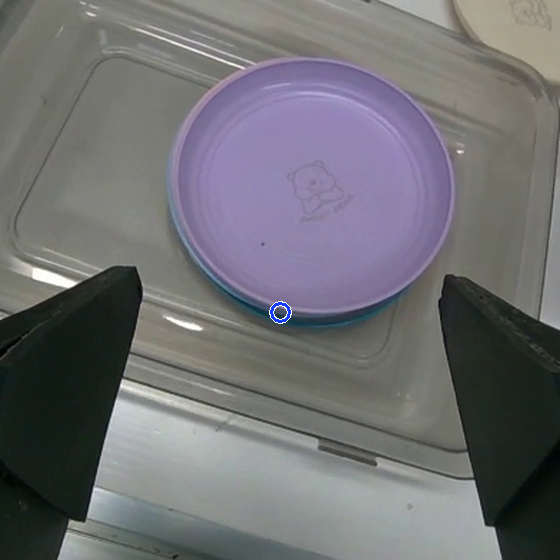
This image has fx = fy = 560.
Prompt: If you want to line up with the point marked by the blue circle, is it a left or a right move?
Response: left

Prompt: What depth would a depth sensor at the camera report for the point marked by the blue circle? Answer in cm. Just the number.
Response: 36.6

